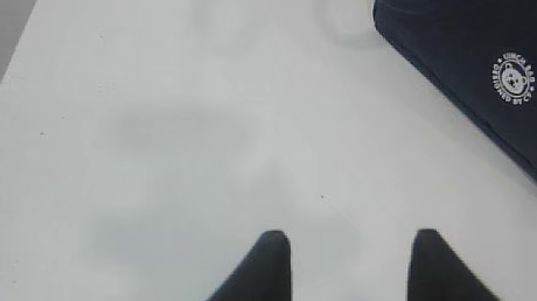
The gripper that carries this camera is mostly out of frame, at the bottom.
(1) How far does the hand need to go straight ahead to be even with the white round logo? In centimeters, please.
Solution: Around 25.6 cm.
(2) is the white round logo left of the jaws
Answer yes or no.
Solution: No.
